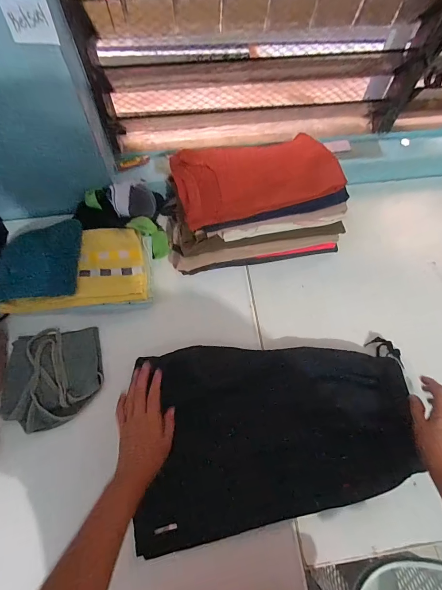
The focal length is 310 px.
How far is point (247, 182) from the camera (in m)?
0.545
